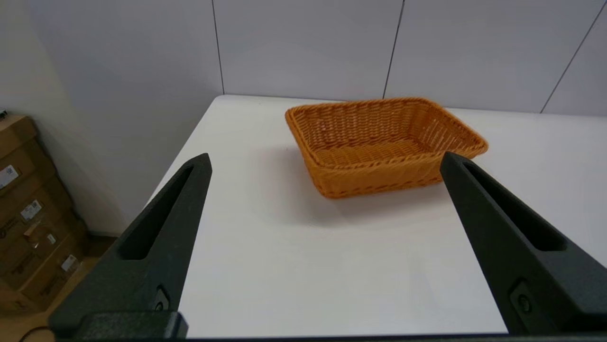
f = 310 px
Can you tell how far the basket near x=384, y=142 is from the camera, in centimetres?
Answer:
61.0 cm
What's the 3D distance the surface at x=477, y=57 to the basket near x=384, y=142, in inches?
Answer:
12.2 in
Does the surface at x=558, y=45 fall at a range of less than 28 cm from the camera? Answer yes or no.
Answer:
no
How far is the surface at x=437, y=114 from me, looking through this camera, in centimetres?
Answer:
55.9 cm
